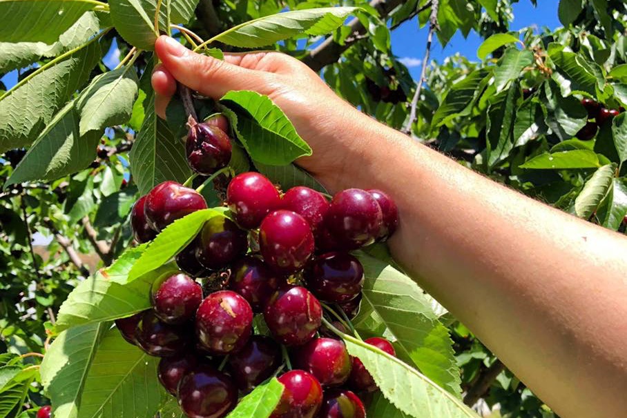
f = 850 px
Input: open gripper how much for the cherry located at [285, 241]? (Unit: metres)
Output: The breadth of the cherry located at [285, 241] is about 0.026 metres.
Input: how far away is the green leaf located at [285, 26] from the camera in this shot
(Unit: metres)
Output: The green leaf located at [285, 26] has a depth from the camera of 0.449 metres.
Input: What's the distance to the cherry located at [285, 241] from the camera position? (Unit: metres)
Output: The distance between the camera and the cherry located at [285, 241] comes out to 0.335 metres.
